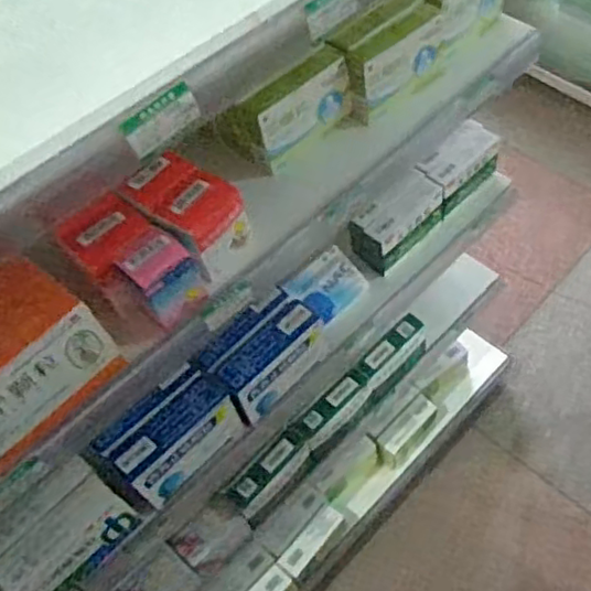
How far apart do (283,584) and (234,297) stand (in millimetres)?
732

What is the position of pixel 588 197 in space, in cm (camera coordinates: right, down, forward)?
(85.0, -28.3, 192.9)

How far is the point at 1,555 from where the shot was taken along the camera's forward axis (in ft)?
2.73

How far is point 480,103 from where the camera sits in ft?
2.84

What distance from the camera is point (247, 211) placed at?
765 millimetres

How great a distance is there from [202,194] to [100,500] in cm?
37.6

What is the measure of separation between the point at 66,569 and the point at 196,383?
248mm

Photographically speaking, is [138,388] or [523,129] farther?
[523,129]

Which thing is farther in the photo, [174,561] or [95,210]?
[174,561]

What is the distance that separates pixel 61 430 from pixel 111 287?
13.7 cm

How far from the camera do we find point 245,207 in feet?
2.50

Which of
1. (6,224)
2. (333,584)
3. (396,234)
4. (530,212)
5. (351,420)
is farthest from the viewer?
(530,212)

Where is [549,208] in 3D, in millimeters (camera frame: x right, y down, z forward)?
(727, -247, 1915)

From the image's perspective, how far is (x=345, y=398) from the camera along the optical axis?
1138mm

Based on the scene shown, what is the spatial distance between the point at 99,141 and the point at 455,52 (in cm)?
52.2

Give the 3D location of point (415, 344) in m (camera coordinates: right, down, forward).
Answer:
(0.212, 0.086, 1.205)

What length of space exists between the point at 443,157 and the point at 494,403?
73.7cm

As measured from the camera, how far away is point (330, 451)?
1.19 m

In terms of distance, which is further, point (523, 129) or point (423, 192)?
point (523, 129)

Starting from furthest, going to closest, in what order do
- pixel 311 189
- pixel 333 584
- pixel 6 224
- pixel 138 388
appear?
1. pixel 333 584
2. pixel 311 189
3. pixel 138 388
4. pixel 6 224

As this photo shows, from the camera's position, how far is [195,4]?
0.74 m

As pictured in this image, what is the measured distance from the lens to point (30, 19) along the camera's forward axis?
0.66 meters

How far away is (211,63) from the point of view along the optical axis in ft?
1.83
